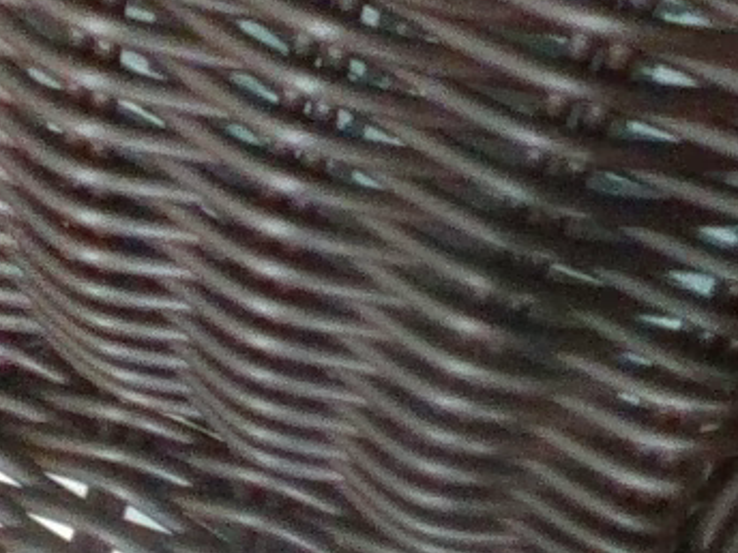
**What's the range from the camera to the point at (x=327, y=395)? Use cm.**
15.7 cm

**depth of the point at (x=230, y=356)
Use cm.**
16.0 cm

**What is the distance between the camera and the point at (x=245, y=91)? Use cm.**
14.4 cm

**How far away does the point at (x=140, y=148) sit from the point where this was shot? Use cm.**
15.0 cm

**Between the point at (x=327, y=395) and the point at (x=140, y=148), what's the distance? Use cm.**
3.7 cm

